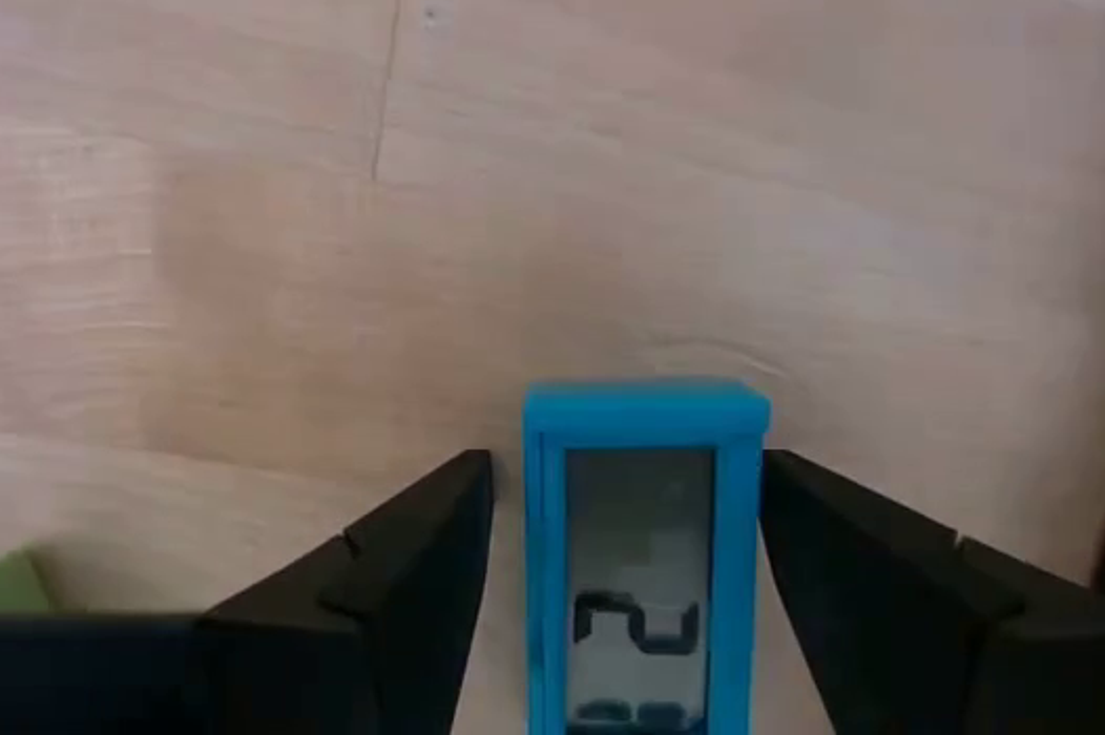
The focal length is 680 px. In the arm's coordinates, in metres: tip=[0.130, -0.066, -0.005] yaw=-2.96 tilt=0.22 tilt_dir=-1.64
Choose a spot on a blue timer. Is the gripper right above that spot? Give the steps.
Blue timer: pixel (643, 557)
Spot straight below the gripper: (623, 476)
Gap right in the image ≈ 0.002 m
Gap up in the image ≈ -0.008 m
Image right, in the arm's axes = (cos(yaw), sin(yaw)) = (cos(-2.96), sin(-2.96)) = (-0.984, -0.181)
Image up, in the arm's axes = (-sin(yaw), cos(yaw)) = (0.181, -0.984)
Move = gap right · image right + gap up · image up = 0.002 · (-0.984, -0.181) + (-0.008) · (0.181, -0.984) = (-0.003, 0.008) m
New position = tip + move = (0.130, -0.066) + (-0.003, 0.008) = (0.127, -0.058) m
Distance to move = √((-0.003)² + 0.008²) = 0.009 m
Lined up (within 0.02 m)? 0.009 < 0.02, so yes
